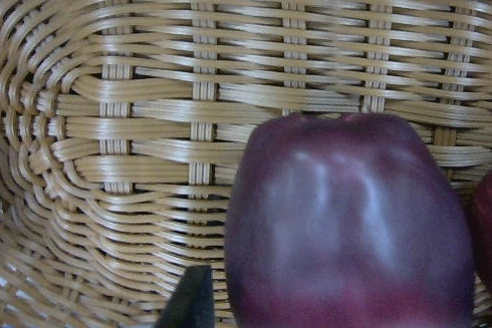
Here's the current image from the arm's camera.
Left/right direction to push the maroon apple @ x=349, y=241 to the wicker basket @ x=182, y=5: left.
Considering only the image's vertical axis, the way the maroon apple lies from the wicker basket @ x=182, y=5 is down.
